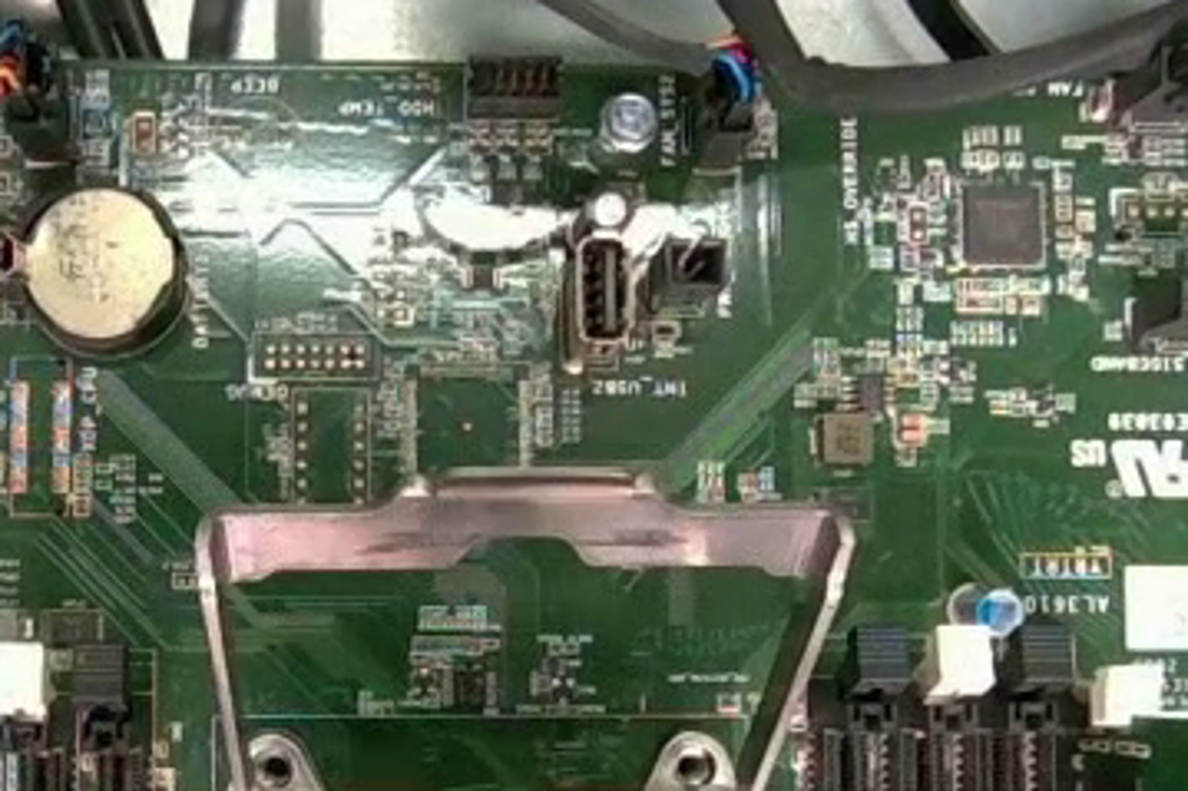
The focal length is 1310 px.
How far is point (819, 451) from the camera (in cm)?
17.6
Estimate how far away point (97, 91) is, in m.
0.178
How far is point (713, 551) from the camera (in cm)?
12.5
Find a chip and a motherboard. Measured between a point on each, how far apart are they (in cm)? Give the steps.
Chip: at (1004, 216), depth ≈ 18.0 cm
Motherboard: at (689, 623), depth ≈ 17.6 cm
Difference in the image plane ≈ 7.2 cm
Depth difference = 18.0 − 17.6 = 0.4 cm
Distance = √(difference in the image plane² + depth difference²) = √(7.2² + 0.4²) = 7.2 cm
